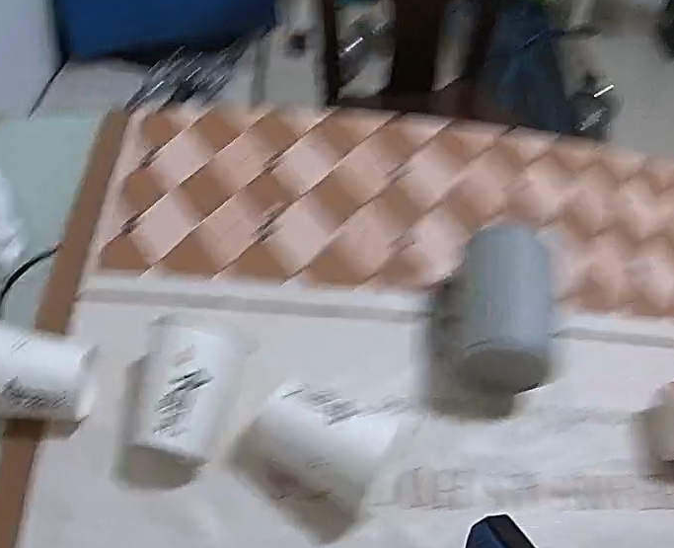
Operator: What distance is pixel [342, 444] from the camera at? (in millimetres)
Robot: 365 millimetres
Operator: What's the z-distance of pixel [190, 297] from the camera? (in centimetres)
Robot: 48.5 centimetres
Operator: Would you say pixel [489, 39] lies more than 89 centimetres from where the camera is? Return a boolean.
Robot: True
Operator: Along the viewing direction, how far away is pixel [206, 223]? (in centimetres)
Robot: 52.8 centimetres
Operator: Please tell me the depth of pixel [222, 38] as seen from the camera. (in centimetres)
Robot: 116.2 centimetres
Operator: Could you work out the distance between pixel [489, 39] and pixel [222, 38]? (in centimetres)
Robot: 54.1 centimetres
